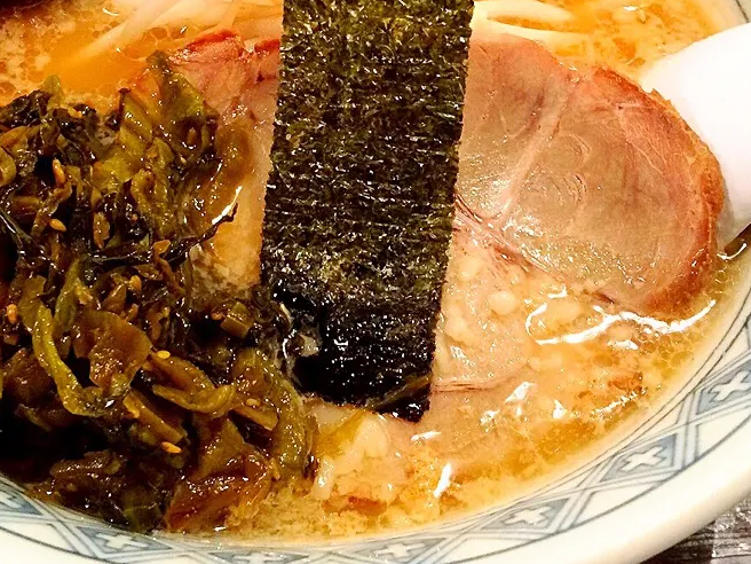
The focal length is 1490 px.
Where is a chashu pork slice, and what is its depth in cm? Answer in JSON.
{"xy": [514, 193], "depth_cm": 28.3}
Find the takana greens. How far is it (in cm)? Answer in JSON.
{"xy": [92, 313], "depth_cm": 24.5}
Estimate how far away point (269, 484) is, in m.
0.253
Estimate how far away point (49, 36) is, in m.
0.322
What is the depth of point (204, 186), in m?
0.289
